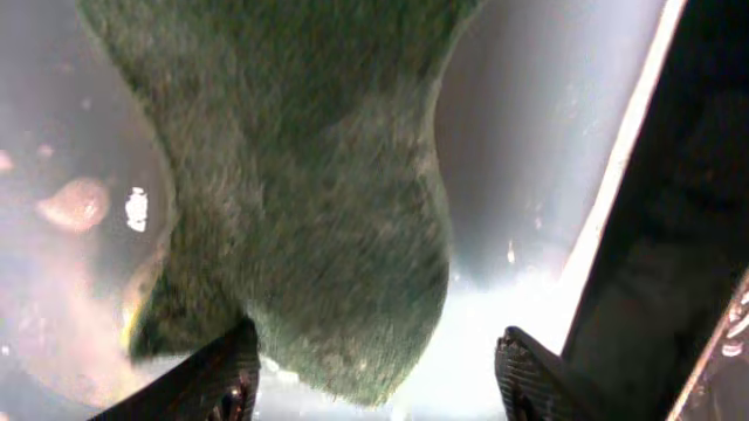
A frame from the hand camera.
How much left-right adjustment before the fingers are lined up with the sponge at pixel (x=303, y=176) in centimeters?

left: 1.4 cm

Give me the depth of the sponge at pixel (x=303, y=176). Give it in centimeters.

approximately 7.8 cm

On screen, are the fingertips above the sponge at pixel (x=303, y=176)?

no

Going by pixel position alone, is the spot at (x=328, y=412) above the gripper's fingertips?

no

